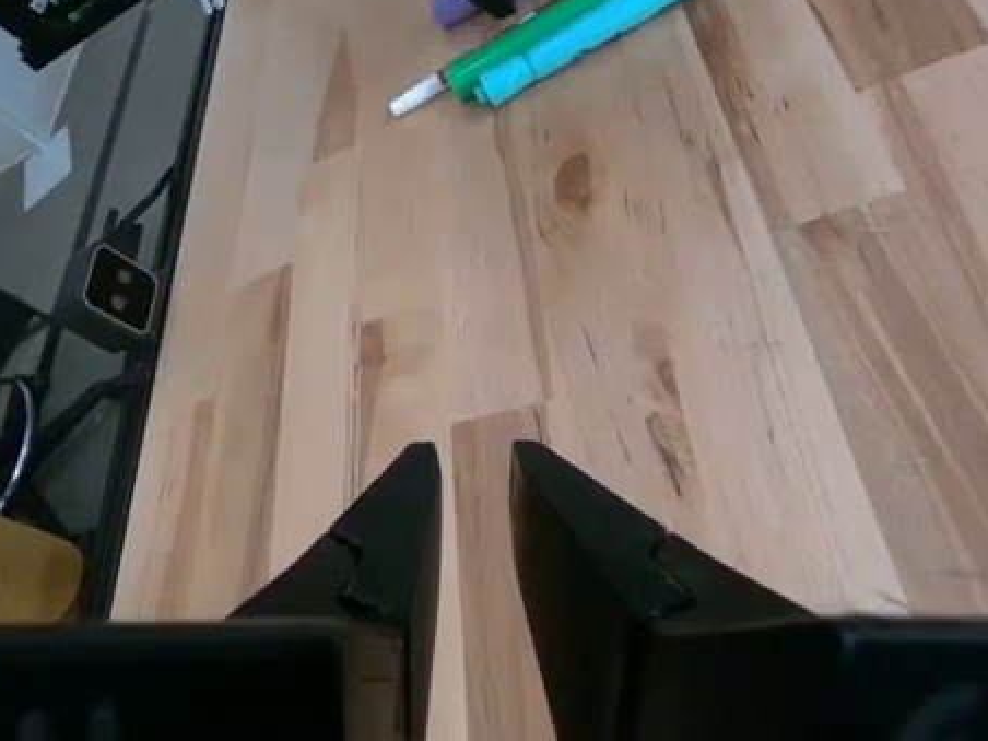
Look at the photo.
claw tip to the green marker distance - 30.3 cm.
